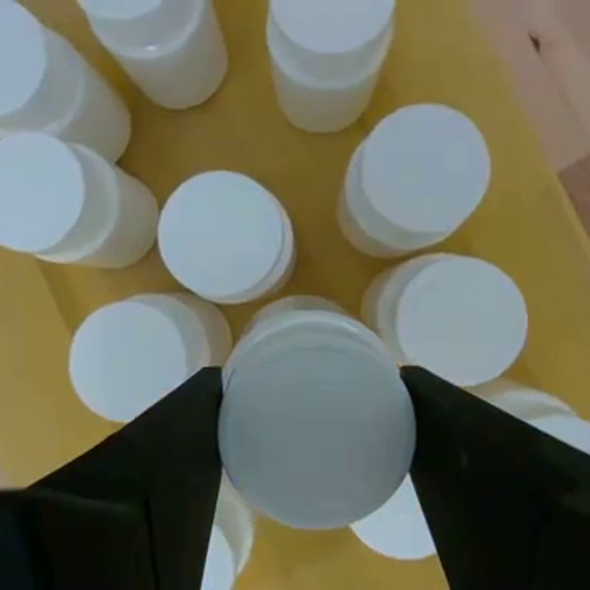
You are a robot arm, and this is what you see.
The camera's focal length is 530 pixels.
The side offset from the fingertips to the tray at (9, 302) works out to 4.9 inches left.
The sideways correction needed to align the end effector with the white bottle at (158, 33) is 1.8 inches left.
To point straight at the white bottle at (158, 33), the robot's hand shifts in its camera picture up.
In the pointing direction, the distance still to close between the jaws and the tray at (9, 302) is 4.7 inches.
